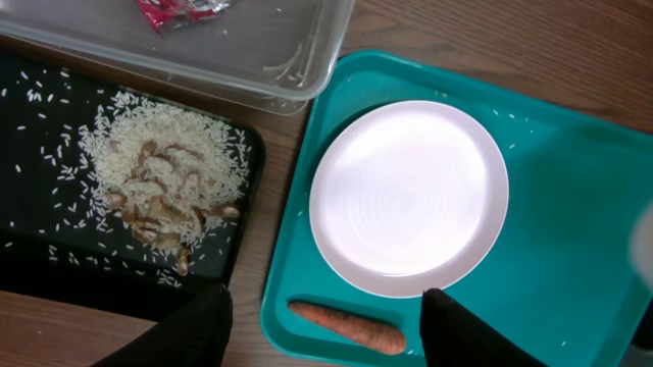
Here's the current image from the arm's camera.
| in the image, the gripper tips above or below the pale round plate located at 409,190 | Below. |
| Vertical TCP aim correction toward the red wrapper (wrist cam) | Up. |
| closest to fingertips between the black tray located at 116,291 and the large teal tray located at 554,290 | The black tray. |
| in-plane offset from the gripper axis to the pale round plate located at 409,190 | Right 77 mm, down 70 mm. |
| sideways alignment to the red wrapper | Left 107 mm. |
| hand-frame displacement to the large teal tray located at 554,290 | Right 251 mm, down 192 mm, forward 204 mm. |
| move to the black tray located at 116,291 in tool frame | Left 198 mm, down 155 mm, forward 163 mm. |
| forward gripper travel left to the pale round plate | 207 mm. |
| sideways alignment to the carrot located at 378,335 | Right 50 mm. |
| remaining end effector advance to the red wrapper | 175 mm. |
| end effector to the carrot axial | 157 mm. |
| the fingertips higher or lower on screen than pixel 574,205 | Lower. |
